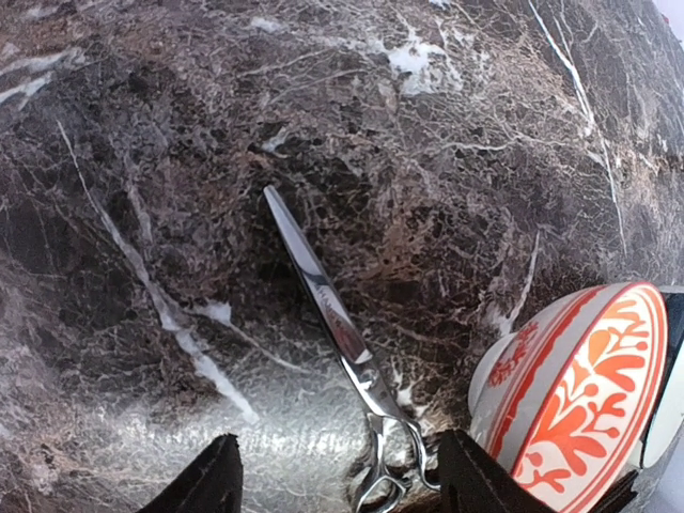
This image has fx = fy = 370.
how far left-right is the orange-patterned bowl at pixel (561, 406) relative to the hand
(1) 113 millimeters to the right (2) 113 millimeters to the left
1
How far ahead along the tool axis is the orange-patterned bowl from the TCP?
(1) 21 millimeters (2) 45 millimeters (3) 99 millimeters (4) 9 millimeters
2
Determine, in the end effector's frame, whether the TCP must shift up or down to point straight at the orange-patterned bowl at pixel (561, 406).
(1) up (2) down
2
